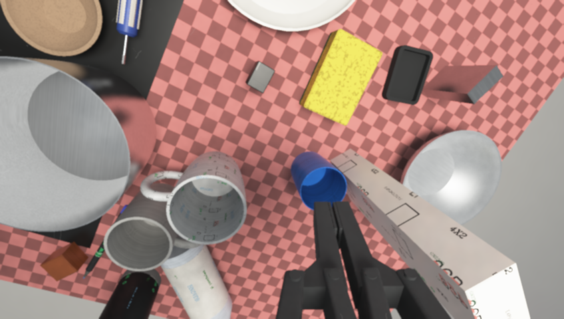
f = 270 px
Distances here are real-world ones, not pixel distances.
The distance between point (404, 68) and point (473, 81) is 3.3in.
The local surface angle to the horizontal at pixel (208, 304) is 22°.
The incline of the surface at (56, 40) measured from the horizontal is 43°.
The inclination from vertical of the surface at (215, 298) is 45°.
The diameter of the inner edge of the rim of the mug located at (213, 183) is 3.0in.
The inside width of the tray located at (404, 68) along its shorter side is 1.7in.
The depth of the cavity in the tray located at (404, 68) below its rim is 0.3in.
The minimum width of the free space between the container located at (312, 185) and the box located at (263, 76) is 4.1in.
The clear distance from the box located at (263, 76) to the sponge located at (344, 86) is 2.1in.
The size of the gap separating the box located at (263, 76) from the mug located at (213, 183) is 3.6in.
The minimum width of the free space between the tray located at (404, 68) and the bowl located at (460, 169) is 2.1in.
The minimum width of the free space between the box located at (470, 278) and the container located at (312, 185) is 0.2in.
